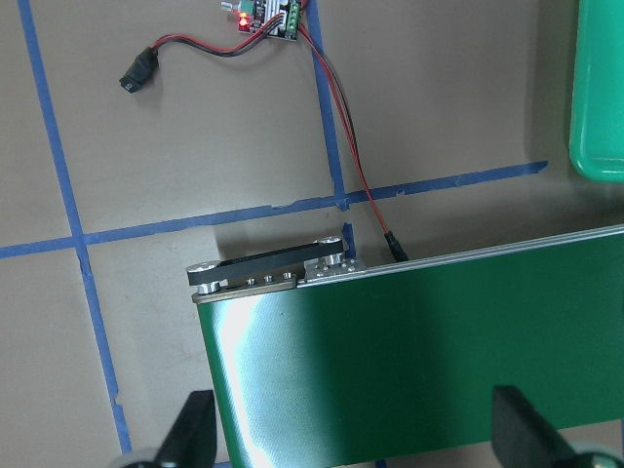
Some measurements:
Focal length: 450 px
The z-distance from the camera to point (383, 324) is 34.0cm.
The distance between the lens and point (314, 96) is 38.9cm.
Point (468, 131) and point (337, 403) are 25.3cm apart.
